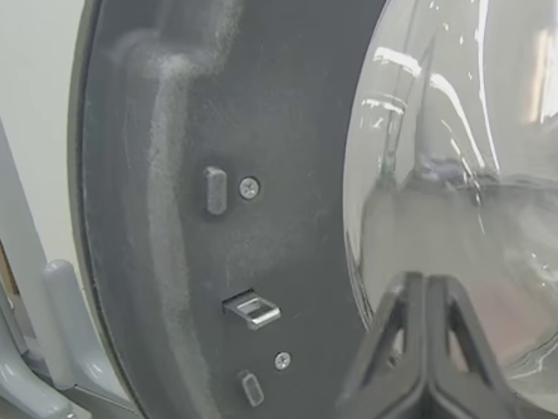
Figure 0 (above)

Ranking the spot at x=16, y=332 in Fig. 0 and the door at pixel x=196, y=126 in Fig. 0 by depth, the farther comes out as the spot at x=16, y=332 in Fig. 0.
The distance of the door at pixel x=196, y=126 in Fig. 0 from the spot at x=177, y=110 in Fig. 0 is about 0.8 cm.
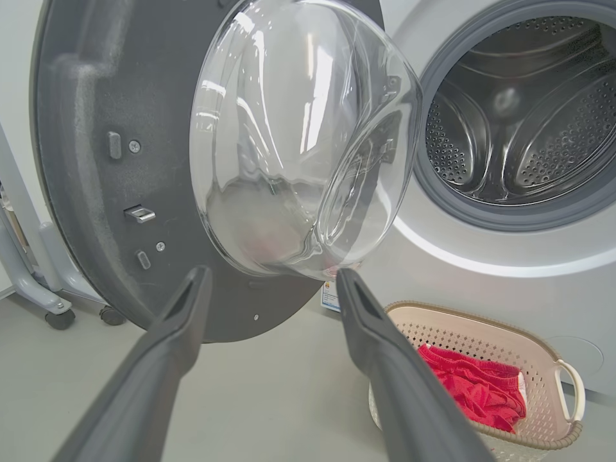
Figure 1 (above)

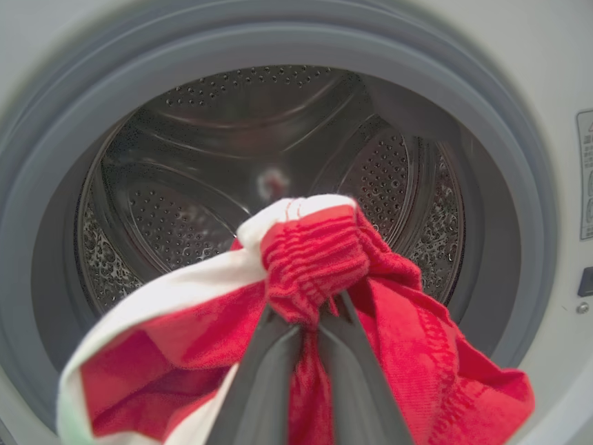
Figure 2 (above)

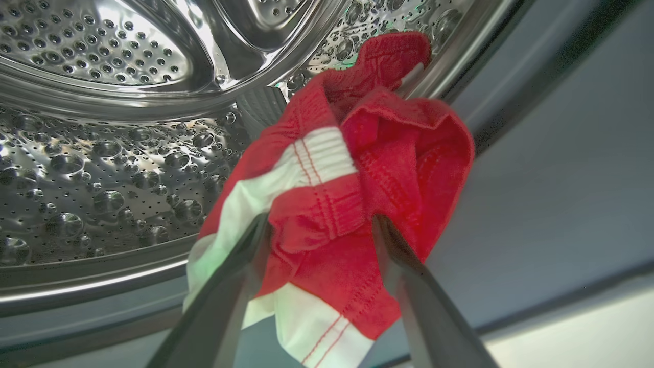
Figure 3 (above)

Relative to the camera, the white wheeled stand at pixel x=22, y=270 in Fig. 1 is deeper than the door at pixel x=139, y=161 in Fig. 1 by 55.4 cm.
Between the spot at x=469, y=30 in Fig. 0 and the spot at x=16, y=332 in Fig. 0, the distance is 90.4 cm.
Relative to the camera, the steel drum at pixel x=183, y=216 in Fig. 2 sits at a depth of 53.0 cm.
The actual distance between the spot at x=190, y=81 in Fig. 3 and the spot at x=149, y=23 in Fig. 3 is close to 7.7 cm.
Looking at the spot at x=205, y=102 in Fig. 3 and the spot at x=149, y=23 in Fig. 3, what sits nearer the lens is the spot at x=149, y=23 in Fig. 3.
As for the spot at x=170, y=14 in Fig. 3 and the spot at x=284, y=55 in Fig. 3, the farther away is the spot at x=284, y=55 in Fig. 3.
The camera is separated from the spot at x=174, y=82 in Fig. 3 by 31.2 cm.
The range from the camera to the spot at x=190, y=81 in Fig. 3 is 32.0 cm.
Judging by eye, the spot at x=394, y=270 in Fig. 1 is 64.9 cm from the camera.
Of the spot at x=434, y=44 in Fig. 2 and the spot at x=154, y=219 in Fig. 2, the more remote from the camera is the spot at x=154, y=219 in Fig. 2.
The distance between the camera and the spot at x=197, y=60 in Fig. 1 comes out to 20.4 cm.
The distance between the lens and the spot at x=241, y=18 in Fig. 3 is 29.0 cm.
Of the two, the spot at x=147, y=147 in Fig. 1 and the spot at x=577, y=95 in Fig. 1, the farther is the spot at x=577, y=95 in Fig. 1.
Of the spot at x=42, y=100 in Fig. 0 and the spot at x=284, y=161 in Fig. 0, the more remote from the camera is the spot at x=42, y=100 in Fig. 0.
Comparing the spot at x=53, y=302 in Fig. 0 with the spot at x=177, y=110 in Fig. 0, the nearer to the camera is the spot at x=177, y=110 in Fig. 0.
